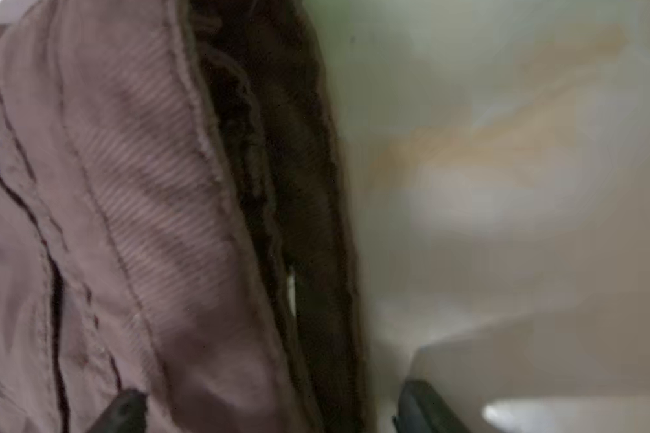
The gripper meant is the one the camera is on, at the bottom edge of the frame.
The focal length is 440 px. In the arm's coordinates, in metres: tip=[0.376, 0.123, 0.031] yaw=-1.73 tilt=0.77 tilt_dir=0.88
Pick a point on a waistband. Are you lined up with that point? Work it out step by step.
Waistband: pixel (154, 171)
Going straight down, the gripper lands at: (270, 426)
Error right in the picture ~ -0.016 m
Error up in the picture ~ 0.053 m
Picture right, in the arm's axes = (cos(yaw), sin(yaw)) = (cos(-1.73), sin(-1.73)) = (-0.159, -0.987)
Picture up, in the arm's axes = (-sin(yaw), cos(yaw)) = (0.987, -0.159)
Move = error right * picture right + error up * picture up = -0.016 * (-0.159, -0.987) + 0.053 * (0.987, -0.159) = (0.055, 0.007) m
New position = tip + move = (0.376, 0.123) + (0.055, 0.007) = (0.431, 0.130) m
Distance to move = sqrt(0.055**2 + 0.007**2) = 0.055 m
Lined up (within 0.02 m)? 0.055 >= 0.02, so no
